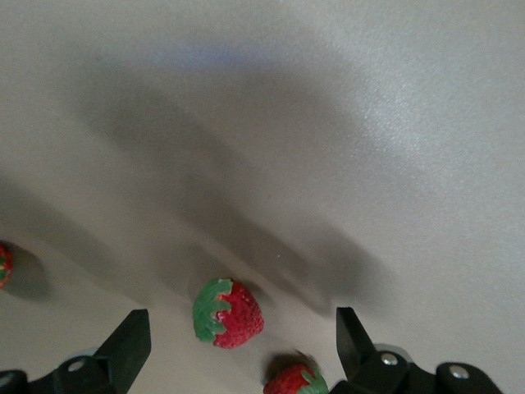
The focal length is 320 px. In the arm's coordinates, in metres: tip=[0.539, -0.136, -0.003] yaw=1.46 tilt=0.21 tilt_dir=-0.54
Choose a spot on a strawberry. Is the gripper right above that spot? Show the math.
Strawberry: at (226, 312)
Going straight down, the gripper lands at: (243, 313)
Gap right in the image ≈ -0.006 m
Gap up in the image ≈ 0.011 m
Image right, in the arm's axes = (cos(yaw), sin(yaw)) = (cos(1.46), sin(1.46)) = (0.111, 0.994)
Image up, in the arm's axes = (-sin(yaw), cos(yaw)) = (-0.994, 0.111)
Move = gap right × image right + gap up × image up = -0.006 × (0.111, 0.994) + 0.011 × (-0.994, 0.111) = (-0.012, -0.005) m
Target = tip + move = (0.539, -0.136) + (-0.012, -0.005) = (0.527, -0.141) m
Length of the move = √((-0.012)² + (-0.005)²) = 0.013 m
Lined up (within 0.02 m)? 0.013 < 0.02, so yes
